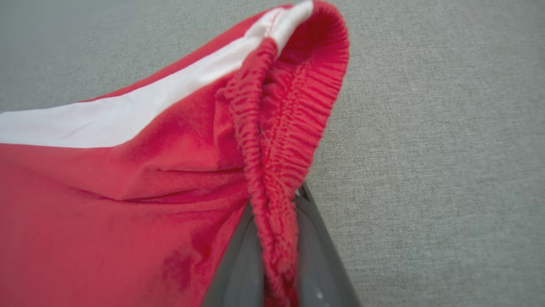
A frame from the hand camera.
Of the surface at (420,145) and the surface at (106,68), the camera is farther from the surface at (106,68).
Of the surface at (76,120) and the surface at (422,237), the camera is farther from the surface at (76,120).
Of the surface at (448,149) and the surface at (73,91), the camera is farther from the surface at (73,91).
